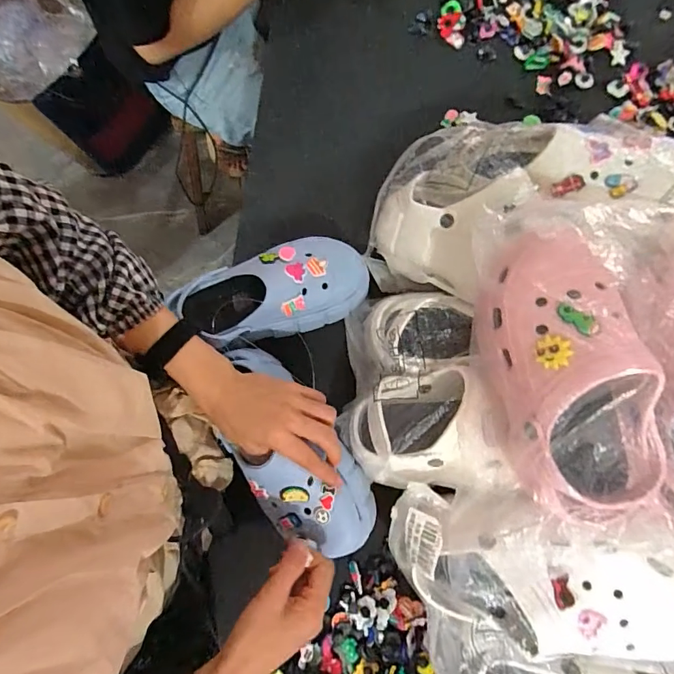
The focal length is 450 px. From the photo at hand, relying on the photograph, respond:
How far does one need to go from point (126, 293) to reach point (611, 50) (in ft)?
2.523

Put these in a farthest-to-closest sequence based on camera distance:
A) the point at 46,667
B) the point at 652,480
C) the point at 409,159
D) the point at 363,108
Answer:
the point at 363,108, the point at 409,159, the point at 652,480, the point at 46,667

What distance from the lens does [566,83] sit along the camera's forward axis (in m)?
0.684

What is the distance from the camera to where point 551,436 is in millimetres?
370

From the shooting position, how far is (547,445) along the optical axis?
372mm

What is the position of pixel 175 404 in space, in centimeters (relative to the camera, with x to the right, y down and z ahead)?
(-16.0, 6.7, 43.1)

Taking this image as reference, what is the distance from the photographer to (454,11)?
26.90 inches

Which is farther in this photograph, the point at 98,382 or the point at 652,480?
the point at 652,480

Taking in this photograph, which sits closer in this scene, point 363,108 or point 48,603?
point 48,603

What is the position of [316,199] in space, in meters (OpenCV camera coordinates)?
(-0.061, -0.385, 1.256)

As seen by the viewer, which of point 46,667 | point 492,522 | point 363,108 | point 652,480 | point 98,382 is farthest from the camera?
point 363,108

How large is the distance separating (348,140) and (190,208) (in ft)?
1.800

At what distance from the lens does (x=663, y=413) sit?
0.365 m

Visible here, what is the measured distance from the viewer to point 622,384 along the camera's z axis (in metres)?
0.347

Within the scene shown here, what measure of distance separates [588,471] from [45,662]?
381mm

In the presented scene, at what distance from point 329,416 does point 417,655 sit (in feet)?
0.993

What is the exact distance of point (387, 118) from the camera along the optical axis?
3.354 ft

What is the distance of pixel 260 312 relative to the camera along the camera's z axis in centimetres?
49.9

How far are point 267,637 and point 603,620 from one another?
282mm

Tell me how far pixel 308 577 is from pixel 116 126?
1.274 m

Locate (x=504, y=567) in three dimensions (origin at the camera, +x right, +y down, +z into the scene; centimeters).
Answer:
(15.0, 20.8, 41.1)

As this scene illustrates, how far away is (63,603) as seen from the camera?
220 millimetres

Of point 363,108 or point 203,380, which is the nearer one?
point 203,380
